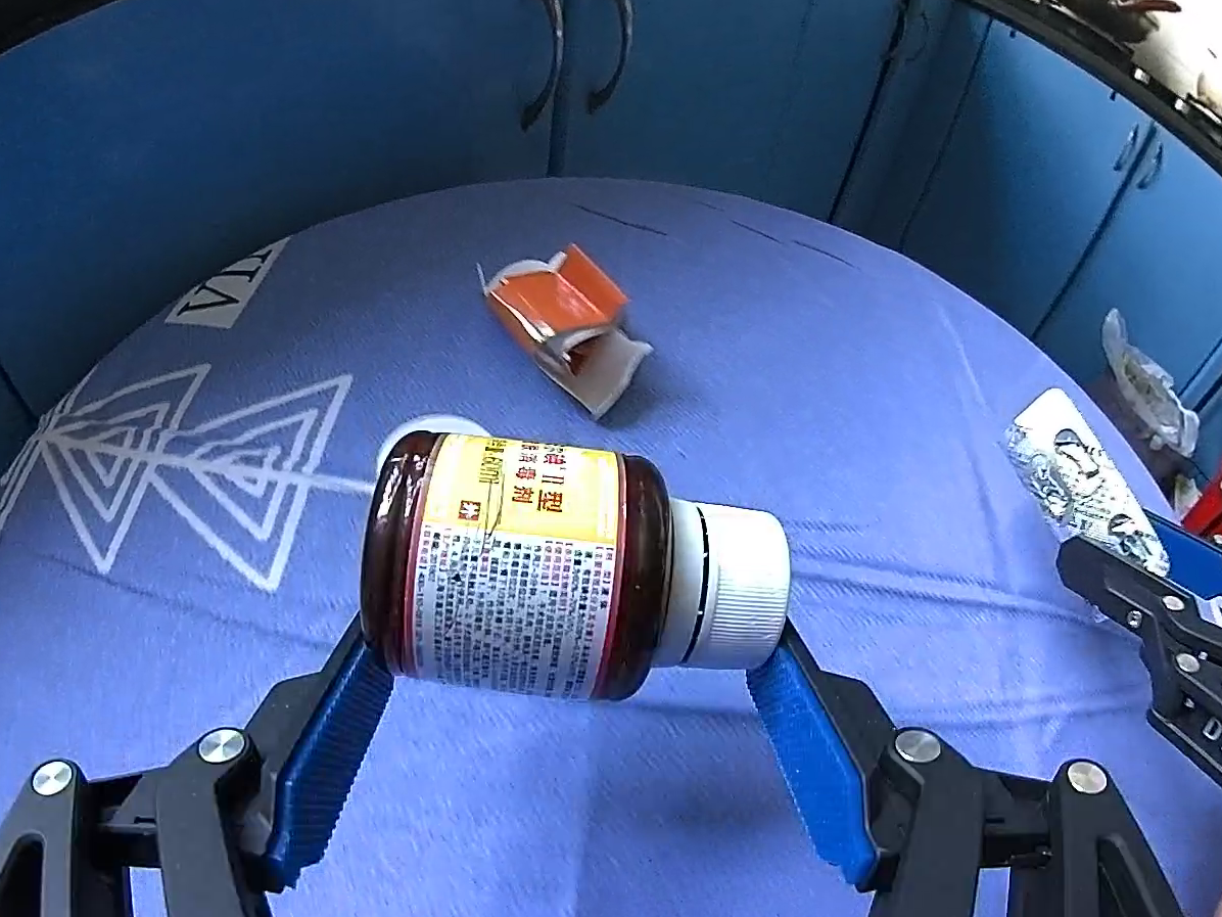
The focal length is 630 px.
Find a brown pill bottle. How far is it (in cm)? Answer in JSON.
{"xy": [528, 567], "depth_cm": 8.8}
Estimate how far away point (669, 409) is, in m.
0.226
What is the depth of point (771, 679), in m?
0.102
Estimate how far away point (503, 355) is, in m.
0.233
